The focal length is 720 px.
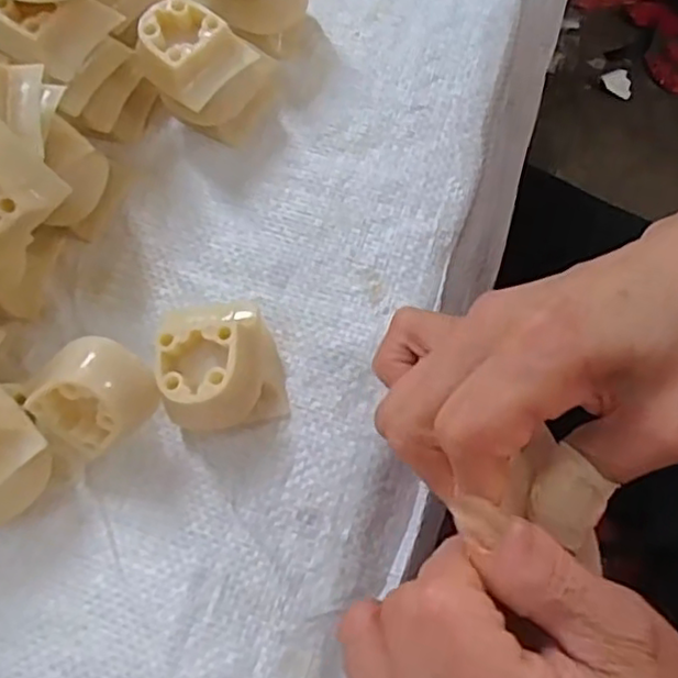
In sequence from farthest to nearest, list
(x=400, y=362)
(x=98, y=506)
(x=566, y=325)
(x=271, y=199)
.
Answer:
1. (x=271, y=199)
2. (x=98, y=506)
3. (x=400, y=362)
4. (x=566, y=325)

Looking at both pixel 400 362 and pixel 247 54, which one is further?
pixel 247 54

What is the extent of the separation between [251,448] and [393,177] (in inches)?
5.14

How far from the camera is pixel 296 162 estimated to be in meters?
0.324

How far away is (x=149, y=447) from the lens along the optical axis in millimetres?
289

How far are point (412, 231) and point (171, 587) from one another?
0.165 metres

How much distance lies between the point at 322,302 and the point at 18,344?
124 mm

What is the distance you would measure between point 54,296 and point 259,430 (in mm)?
108

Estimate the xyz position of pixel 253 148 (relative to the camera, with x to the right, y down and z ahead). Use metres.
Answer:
(-0.038, -0.087, 0.331)

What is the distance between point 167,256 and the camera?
1.038ft

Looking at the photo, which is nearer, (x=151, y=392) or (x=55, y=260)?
(x=151, y=392)

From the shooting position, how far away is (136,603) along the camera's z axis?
0.268 meters

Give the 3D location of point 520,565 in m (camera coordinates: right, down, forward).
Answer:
(0.043, 0.053, 0.169)

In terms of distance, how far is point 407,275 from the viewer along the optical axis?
0.984 ft

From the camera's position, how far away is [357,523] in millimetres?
271

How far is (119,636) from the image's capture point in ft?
0.871

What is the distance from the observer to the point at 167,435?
11.36 inches

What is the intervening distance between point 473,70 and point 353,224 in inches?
3.74

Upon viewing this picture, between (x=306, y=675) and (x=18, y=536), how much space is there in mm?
117

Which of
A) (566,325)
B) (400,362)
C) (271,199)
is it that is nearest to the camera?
(566,325)

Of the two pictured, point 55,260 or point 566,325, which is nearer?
point 566,325

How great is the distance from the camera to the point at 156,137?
33.8 centimetres

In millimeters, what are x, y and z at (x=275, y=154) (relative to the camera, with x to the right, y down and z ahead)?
(-28, -84, 327)
